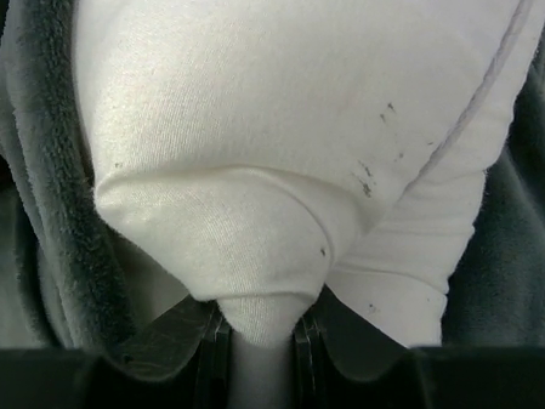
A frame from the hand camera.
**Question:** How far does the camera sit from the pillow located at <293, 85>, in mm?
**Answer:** roughly 106 mm

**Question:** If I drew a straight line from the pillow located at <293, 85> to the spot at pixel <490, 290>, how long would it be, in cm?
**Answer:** roughly 14.0 cm

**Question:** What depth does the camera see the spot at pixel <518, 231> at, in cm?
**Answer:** roughly 19.8 cm

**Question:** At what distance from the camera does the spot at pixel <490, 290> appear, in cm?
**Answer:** roughly 19.8 cm

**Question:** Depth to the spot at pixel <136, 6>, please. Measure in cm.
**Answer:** roughly 11.1 cm

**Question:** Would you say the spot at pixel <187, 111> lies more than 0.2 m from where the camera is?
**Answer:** no

